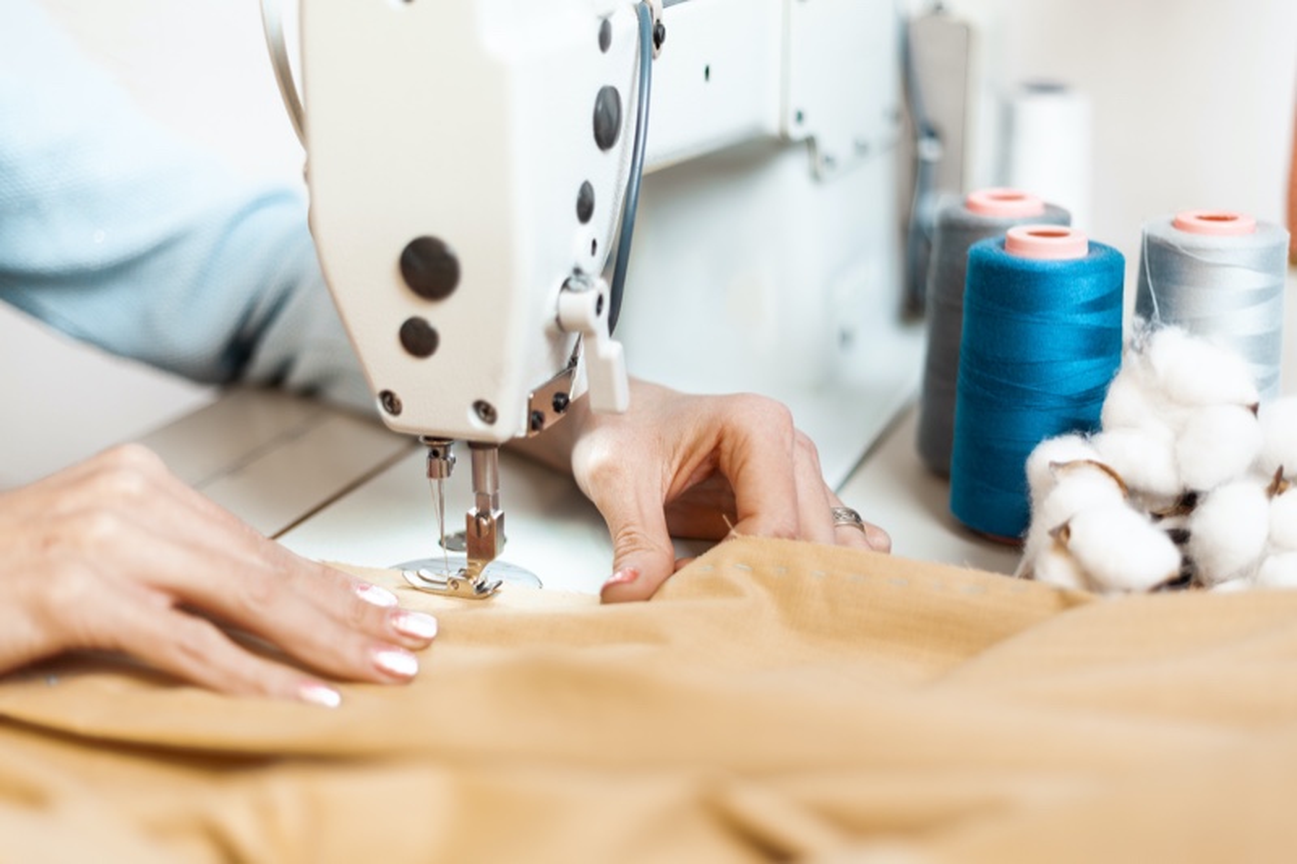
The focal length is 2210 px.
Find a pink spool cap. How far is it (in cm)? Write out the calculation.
Location: (1004, 203)
Endpoints: (963, 201), (1043, 206)
Size in the image = √((1043 - 963)² + (206 - 201)²) = 80 px
Physical size ≈ 3.1 cm
Distance from the camera = focal length · physical size / size in the image = 2210 · 3.1 / 80 = 85.6 cm
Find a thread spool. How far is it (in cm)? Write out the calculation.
Location: (1028, 362)
Endpoints: (983, 534), (1067, 229)
Size in the image = √((1067 - 983)² + (534 - 229)²) = 316 px
Physical size ≈ 11.1 cm
Distance from the camera = focal length · physical size / size in the image = 2210 · 11.1 / 316 = 77.6 cm
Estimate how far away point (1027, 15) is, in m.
1.100
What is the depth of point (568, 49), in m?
0.668
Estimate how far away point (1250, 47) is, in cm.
105.9
